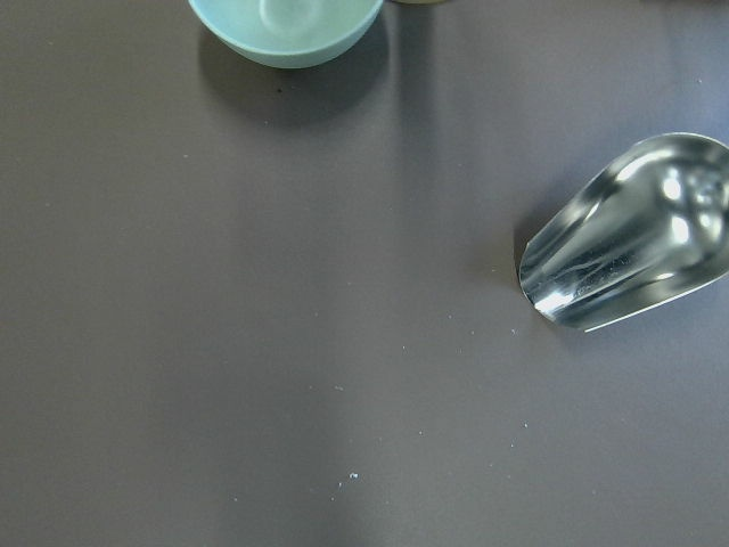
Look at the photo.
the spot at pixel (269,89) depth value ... 15 inches
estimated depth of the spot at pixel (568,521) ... 13 inches
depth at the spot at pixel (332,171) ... 14 inches
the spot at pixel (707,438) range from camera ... 14 inches
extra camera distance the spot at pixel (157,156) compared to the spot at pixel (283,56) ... 2 inches
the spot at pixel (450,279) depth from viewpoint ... 14 inches
